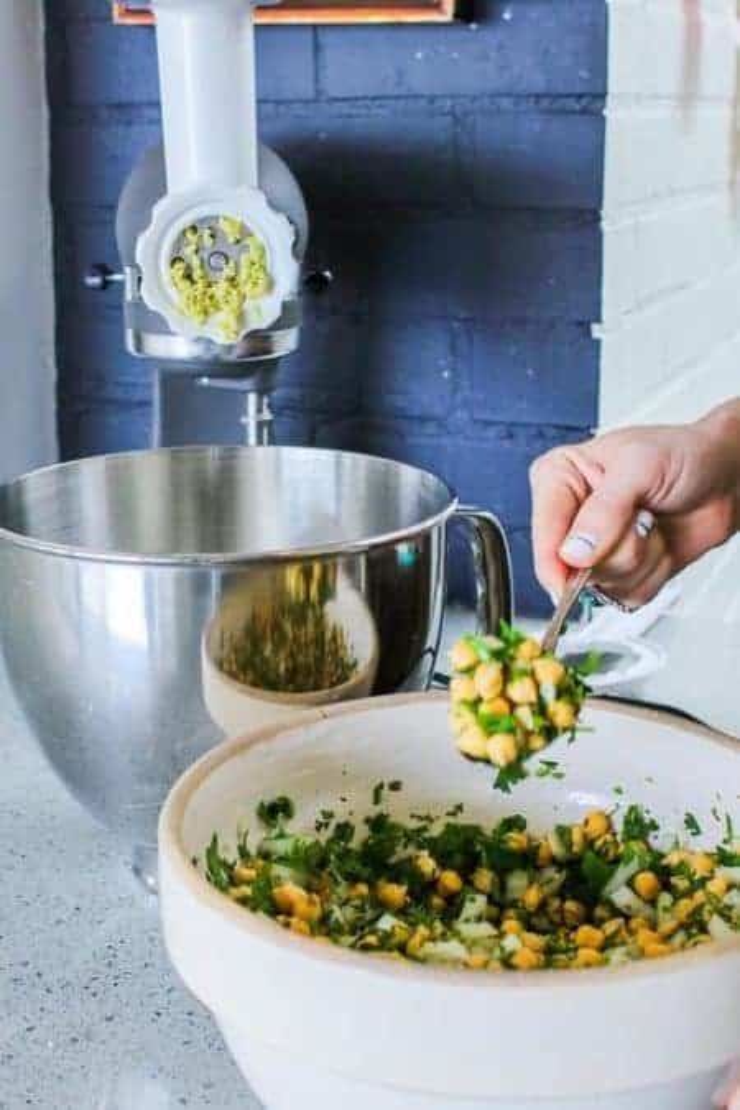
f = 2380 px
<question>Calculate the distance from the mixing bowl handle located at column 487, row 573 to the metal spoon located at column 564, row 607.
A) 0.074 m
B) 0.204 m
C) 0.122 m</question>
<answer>C</answer>
